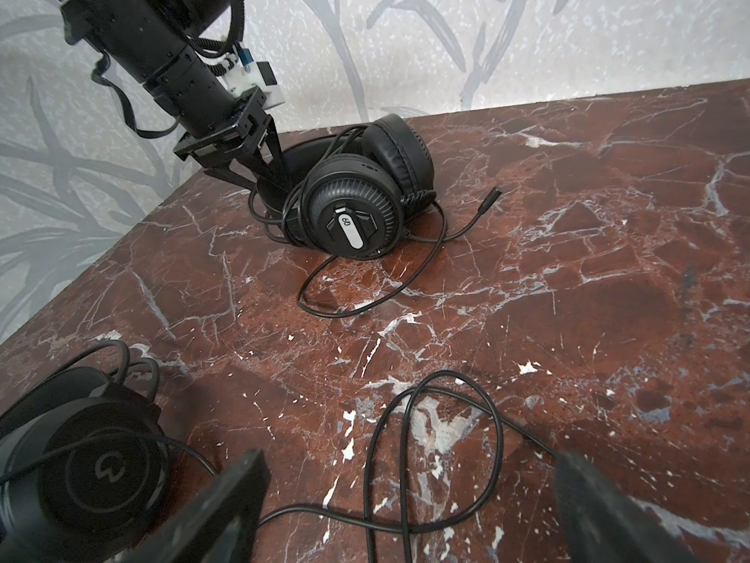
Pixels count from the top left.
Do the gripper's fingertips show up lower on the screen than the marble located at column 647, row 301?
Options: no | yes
yes
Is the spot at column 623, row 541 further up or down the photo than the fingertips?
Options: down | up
down
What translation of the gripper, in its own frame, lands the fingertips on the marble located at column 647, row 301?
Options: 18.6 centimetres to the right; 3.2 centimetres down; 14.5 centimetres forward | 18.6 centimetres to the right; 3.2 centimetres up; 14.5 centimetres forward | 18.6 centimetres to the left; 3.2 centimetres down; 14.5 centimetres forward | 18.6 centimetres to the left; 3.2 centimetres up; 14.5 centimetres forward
18.6 centimetres to the right; 3.2 centimetres down; 14.5 centimetres forward
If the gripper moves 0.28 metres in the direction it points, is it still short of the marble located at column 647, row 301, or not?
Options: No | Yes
No
